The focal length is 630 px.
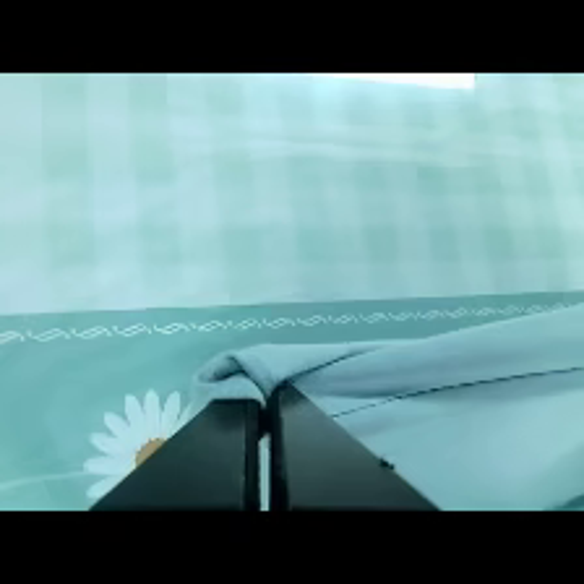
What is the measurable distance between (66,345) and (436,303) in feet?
1.218

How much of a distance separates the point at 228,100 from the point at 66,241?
223mm

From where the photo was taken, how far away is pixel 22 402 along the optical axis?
49.8 cm

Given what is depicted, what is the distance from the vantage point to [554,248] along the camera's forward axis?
2.408ft

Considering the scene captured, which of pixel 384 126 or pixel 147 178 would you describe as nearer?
pixel 147 178

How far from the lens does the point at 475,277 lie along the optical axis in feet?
2.244

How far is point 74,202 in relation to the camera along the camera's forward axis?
55.3cm

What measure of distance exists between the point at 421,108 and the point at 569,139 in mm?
215

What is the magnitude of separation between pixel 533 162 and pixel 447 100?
131mm

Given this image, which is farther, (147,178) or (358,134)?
(358,134)

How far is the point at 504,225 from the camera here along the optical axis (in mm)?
716

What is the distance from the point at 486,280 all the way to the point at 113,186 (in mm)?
406

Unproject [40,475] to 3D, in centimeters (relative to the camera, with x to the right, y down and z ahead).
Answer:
(-18.1, 13.6, 49.0)

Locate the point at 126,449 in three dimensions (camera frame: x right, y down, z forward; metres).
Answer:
(-0.120, 0.121, 0.515)

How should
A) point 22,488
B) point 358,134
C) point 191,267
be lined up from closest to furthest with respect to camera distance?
point 22,488 < point 191,267 < point 358,134

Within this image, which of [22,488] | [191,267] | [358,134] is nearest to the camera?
[22,488]

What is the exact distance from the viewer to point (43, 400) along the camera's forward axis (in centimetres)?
50.3

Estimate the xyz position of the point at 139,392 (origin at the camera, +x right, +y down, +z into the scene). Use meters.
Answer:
(-0.112, 0.076, 0.529)

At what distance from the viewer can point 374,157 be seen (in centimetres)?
67.8

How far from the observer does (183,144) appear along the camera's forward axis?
0.605 metres

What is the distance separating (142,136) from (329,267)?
0.721 ft

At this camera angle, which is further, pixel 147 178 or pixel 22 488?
pixel 147 178

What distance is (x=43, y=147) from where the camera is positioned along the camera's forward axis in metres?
0.557
